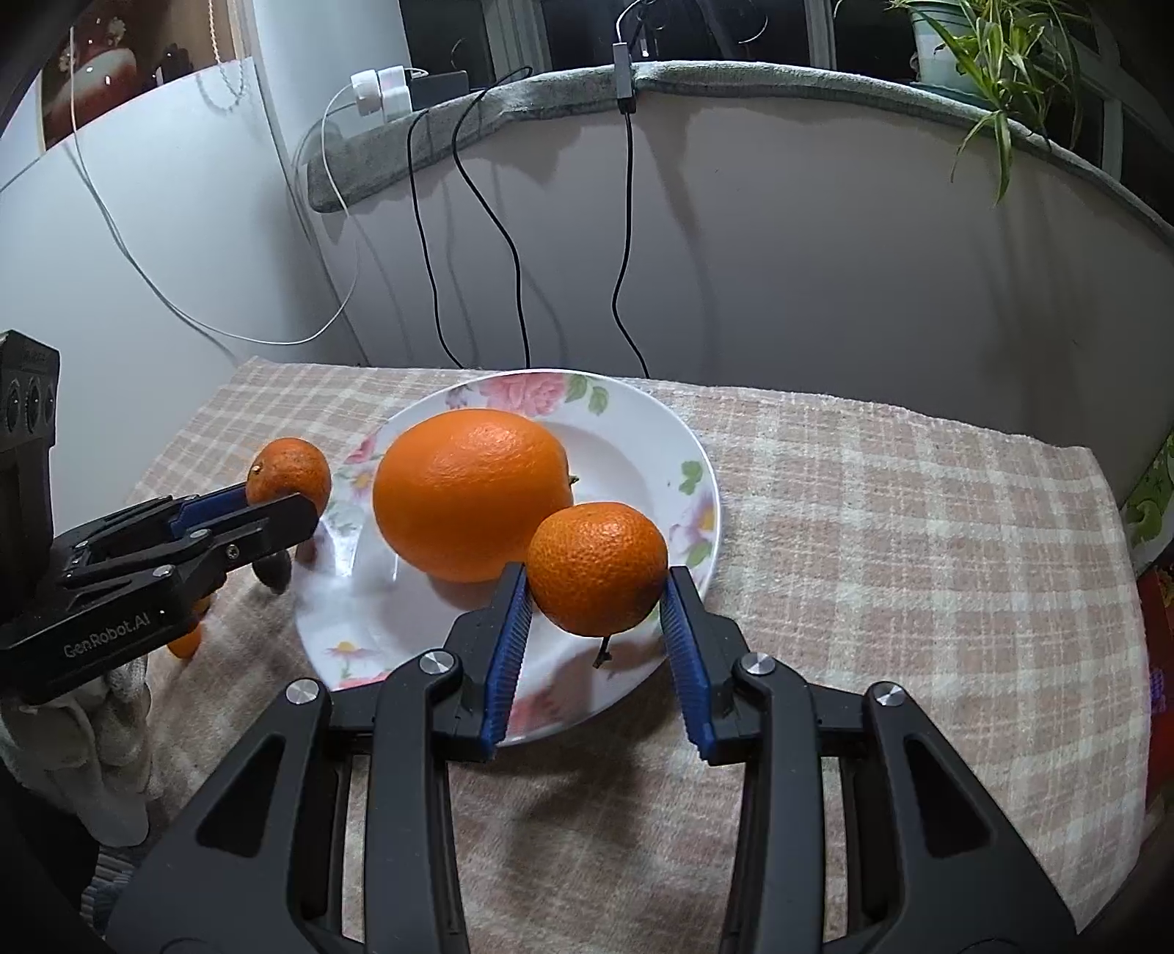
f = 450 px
the smaller mandarin at pixel <596, 567> distance from lens = 10.2 centimeters
the smaller mandarin at pixel <596, 567> span across = 3.5 centimeters
